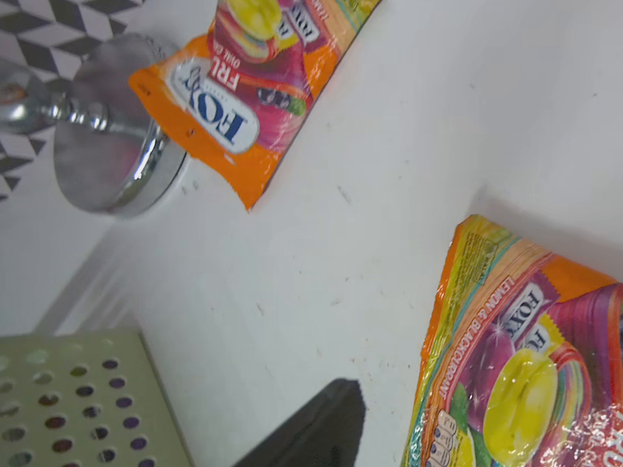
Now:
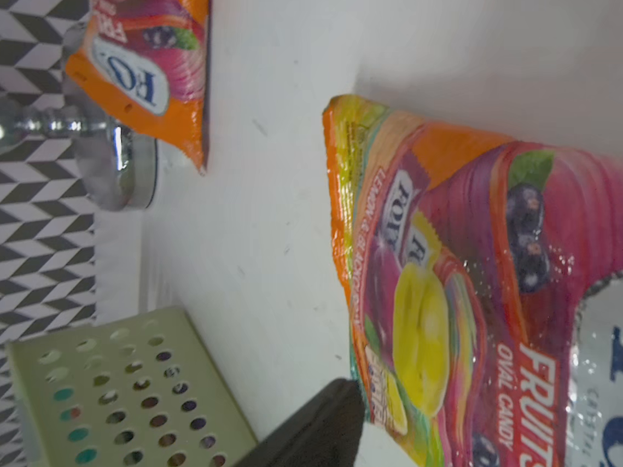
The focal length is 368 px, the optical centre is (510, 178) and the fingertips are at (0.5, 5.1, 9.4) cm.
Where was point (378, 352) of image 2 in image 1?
[461, 416]
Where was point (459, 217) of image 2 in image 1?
[583, 325]
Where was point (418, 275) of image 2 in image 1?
[532, 358]
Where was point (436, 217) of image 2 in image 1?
[563, 321]
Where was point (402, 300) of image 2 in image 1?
[509, 375]
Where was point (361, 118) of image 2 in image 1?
[487, 235]
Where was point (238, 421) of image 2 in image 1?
out of view
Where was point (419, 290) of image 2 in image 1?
[530, 369]
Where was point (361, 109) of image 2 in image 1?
[488, 228]
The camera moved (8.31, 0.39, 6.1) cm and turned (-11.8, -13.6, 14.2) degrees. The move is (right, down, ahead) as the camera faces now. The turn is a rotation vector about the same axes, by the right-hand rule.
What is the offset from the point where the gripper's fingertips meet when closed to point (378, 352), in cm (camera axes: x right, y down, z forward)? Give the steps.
Match in image 1: (461, 416)
Lens distortion: small
With the camera's turn undone = (461, 416) rotated by (11.8, 13.6, -14.2) degrees = (595, 317)
Shift in x = 595 - 378 = 217 px
Pixels from centre = 595 - 510 = 85 px
Depth = (focal length * move right - pixels from centre * move ahead) / shift = (368 * 8.31 - 85 * 6.1) / 217 = (3058.08 - 518.5) / 217 = 2539.58 / 217 = 11.7 cm
Right of the camera: about -4.2 cm
Down from the camera: about 5.2 cm
Offset = (right, down, depth) - fingertips = (-4.2, 5.2, 11.7) - (0.5, 5.1, 9.4) = (-4.7, 0.1, 2.3) cm
Between the fingers? no
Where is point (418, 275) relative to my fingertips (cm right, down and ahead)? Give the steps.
Match in image 1: (532, 358)
Lens distortion: small
With the camera's turn undone = (532, 358) rotated by (11.8, 13.6, -14.2) degrees = (651, 258)
Shift in x = 651 - 418 = 233 px
Pixels from centre = 651 - 510 = 141 px
Depth = (focal length * move right - pixels from centre * move ahead) / shift = (368 * 8.31 - 141 * 6.1) / 233 = (3058.08 - 860.1) / 233 = 2197.98 / 233 = 9.4 cm
Right of the camera = (x - centre x) * depth / focal length = (418 - 510) * 9.4 / 368 = -2.4 cm
Down from the camera = (y - centre y) * depth / focal length = (275 - 178) * 9.4 / 368 = 2.5 cm
Offset = (right, down, depth) - fingertips = (-2.4, 2.5, 9.4) - (0.5, 5.1, 9.4) = (-2.9, -2.6, 0.0) cm
Between the fingers? no
